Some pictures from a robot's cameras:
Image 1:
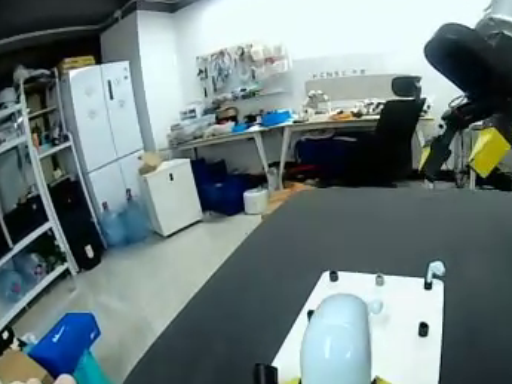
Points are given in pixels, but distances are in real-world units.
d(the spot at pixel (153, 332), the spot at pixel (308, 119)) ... 218.5 cm
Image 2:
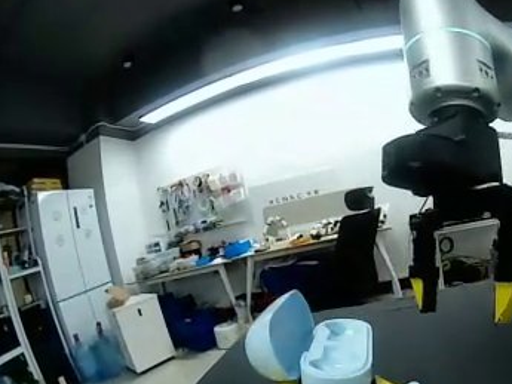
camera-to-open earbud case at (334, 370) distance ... 8.4 cm
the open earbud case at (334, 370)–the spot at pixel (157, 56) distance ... 385.3 cm
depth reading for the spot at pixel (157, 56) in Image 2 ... 333.3 cm
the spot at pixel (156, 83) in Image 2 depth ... 335.9 cm
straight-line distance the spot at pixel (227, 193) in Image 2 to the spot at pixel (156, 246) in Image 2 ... 108.7 cm
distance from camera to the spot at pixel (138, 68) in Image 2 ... 343.2 cm
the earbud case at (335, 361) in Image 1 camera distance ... 7.8 cm
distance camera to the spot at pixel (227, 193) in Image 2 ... 339.5 cm
